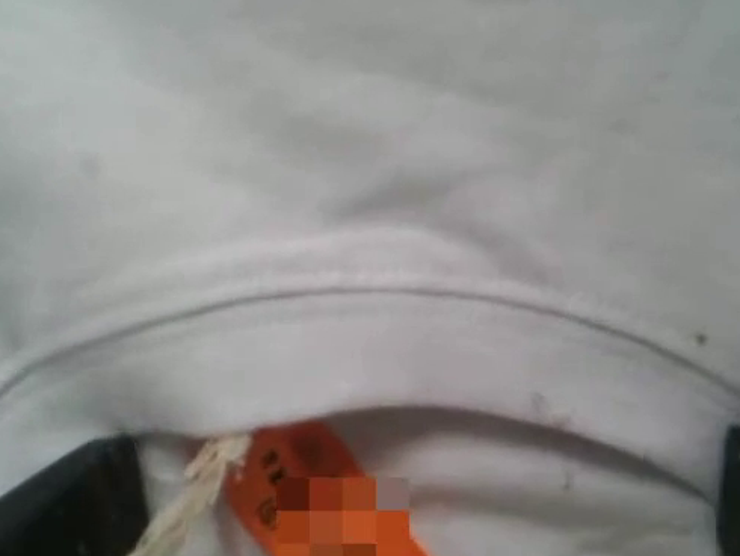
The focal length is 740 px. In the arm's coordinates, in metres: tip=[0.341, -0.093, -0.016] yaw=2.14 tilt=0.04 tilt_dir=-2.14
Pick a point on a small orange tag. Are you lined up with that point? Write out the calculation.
Small orange tag: at (329, 525)
Where the gripper would land: (433, 487)
Error right in the image: about -0.015 m
Error up in the image: about 0.000 m
Image right, in the arm's axes = (cos(yaw), sin(yaw)) = (cos(2.14), sin(2.14)) = (-0.539, 0.842)
Image up, in the arm's axes = (-sin(yaw), cos(yaw)) = (-0.842, -0.539)
Move = error right * image right + error up * image up = -0.015 * (-0.539, 0.842) + 0.000 * (-0.842, -0.539) = (0.008, -0.013) m
New position = tip + move = (0.341, -0.093) + (0.008, -0.013) = (0.349, -0.106) m
Distance to move = sqrt(0.008^2 + (-0.013)^2) = 0.015 m
Lined up (within 0.02 m)? 0.015 < 0.02, so yes
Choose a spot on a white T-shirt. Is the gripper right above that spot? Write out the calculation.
White T-shirt: at (532, 222)
Where the gripper would land: (433, 487)
Error right in the image: about 0.014 m
Error up in the image: about 0.043 m
Image right, in the arm's axes = (cos(yaw), sin(yaw)) = (cos(2.14), sin(2.14)) = (-0.539, 0.842)
Image up, in the arm's axes = (-sin(yaw), cos(yaw)) = (-0.842, -0.539)
Move = error right * image right + error up * image up = 0.014 * (-0.539, 0.842) + 0.043 * (-0.842, -0.539) = (-0.044, -0.011) m
New position = tip + move = (0.341, -0.093) + (-0.044, -0.011) = (0.297, -0.104) m
Distance to move = sqrt((-0.044)^2 + (-0.011)^2) = 0.045 m
Lined up (within 0.02 m)? 0.045 >= 0.02, so no
